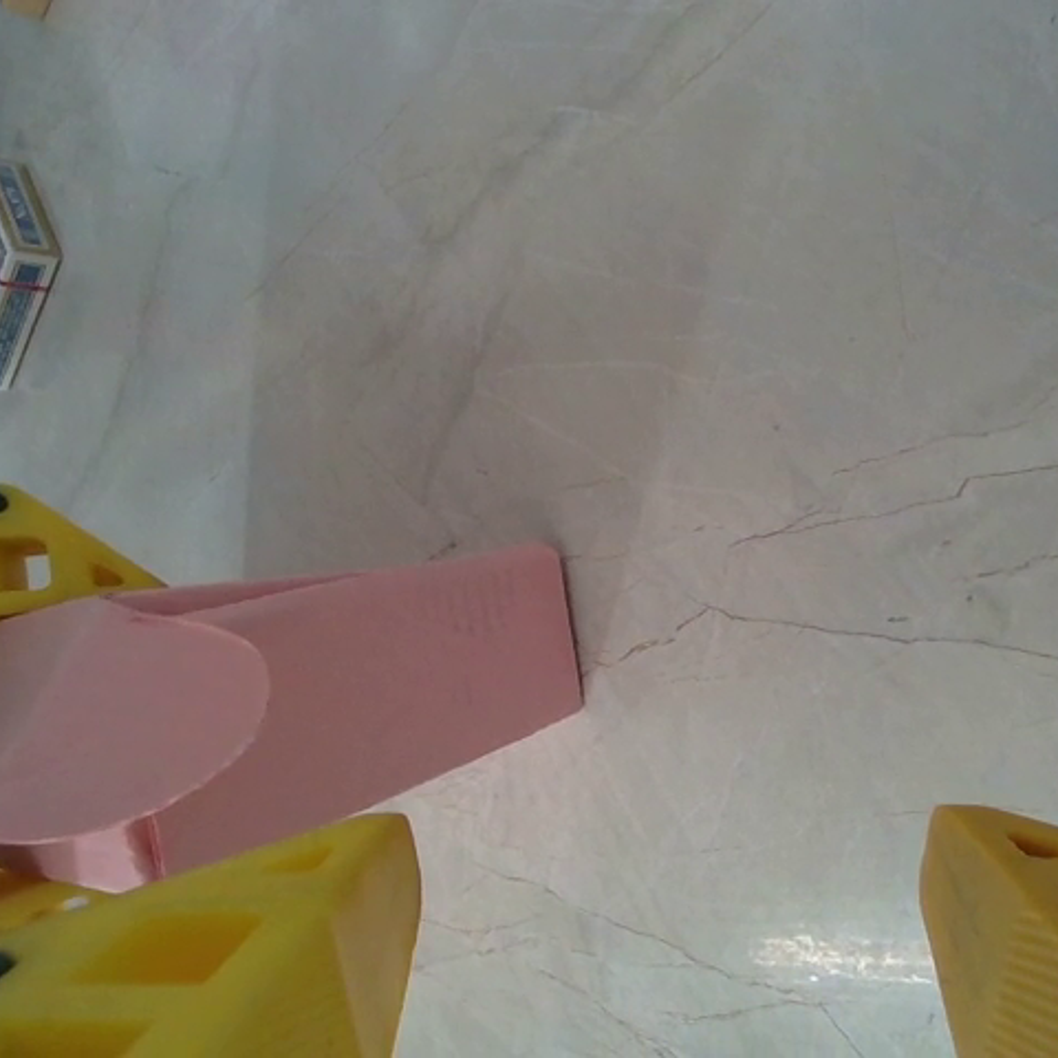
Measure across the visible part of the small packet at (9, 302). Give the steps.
Physical size ≈ 10.3 cm
Edge pixels: (9, 159), (9, 389)
Size in pixels = 389 − 159 = 230 px
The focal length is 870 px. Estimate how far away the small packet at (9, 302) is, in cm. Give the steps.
Depth = focal length × physical size / size in pixels = 870 × 10.3 / 230 = 39.0 cm
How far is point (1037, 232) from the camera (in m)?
0.146
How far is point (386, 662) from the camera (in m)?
0.166
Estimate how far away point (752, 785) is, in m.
0.187
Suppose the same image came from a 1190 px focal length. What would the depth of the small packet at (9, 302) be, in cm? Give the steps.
Depth = focal length × physical size / size in pixels = 1190 × 10.3 / 230 = 53.3 cm
